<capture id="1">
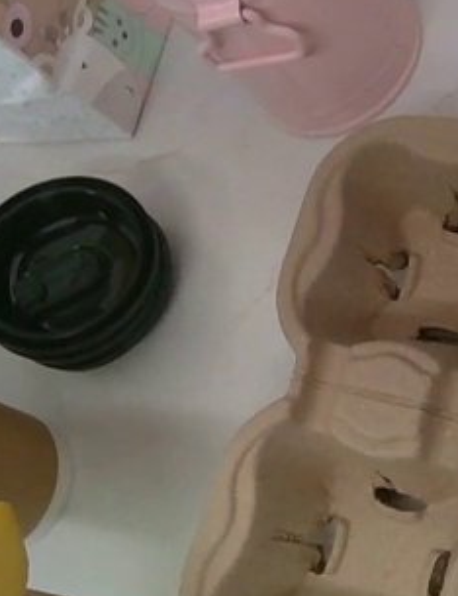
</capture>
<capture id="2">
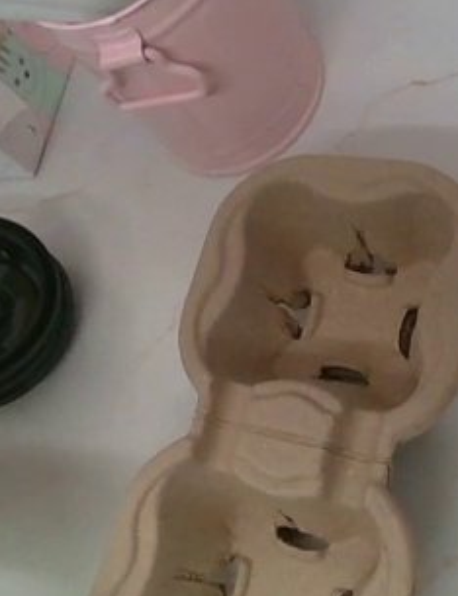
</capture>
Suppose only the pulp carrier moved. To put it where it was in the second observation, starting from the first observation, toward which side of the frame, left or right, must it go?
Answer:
left
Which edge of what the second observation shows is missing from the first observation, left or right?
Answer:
right
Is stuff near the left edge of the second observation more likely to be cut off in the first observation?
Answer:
no
